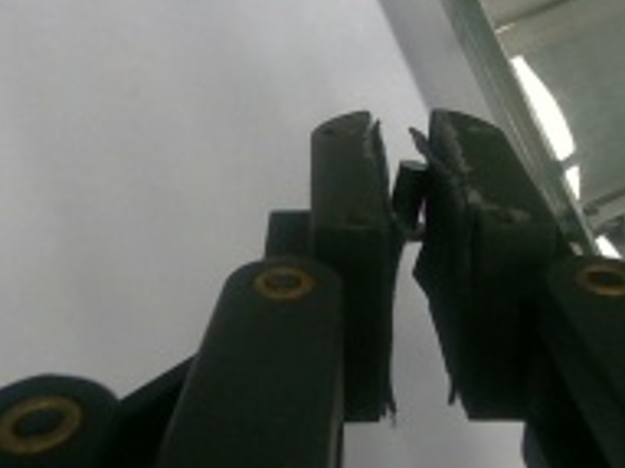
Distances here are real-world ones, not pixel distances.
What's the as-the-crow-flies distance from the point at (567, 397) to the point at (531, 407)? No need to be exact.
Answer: Just about 1 centimeter.
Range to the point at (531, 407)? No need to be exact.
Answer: The point at (531, 407) sits about 8 centimeters away.
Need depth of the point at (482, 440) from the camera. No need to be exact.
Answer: That's 16 centimeters.
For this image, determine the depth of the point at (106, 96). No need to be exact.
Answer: Maybe 17 centimeters.
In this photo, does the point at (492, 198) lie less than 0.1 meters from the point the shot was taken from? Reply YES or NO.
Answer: YES
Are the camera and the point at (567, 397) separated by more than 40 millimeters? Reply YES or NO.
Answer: YES
